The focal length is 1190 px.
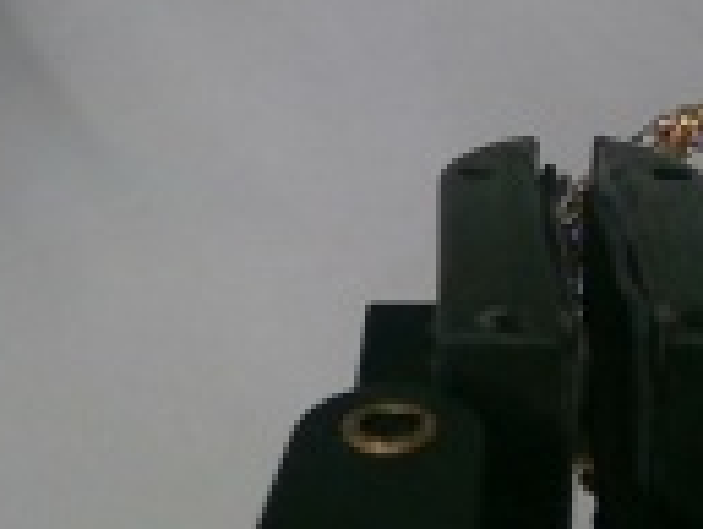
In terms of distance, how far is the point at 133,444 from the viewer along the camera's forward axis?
0.242 meters

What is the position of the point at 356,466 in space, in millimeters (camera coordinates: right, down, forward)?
(0, 11, 68)

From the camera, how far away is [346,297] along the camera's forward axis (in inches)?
9.36

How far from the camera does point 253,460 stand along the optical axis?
0.234m

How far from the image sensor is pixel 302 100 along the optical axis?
0.256 m

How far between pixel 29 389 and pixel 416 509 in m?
0.202

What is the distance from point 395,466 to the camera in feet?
0.221

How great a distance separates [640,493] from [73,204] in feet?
0.679

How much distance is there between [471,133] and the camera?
0.242m

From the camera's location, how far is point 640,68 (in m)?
0.235

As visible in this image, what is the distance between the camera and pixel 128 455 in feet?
0.793

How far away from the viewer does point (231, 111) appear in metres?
0.260

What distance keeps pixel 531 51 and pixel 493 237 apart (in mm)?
165

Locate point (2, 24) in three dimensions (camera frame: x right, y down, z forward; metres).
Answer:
(-0.083, -0.058, 0.287)

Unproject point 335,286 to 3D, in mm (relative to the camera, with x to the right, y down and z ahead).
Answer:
(-3, 4, 240)
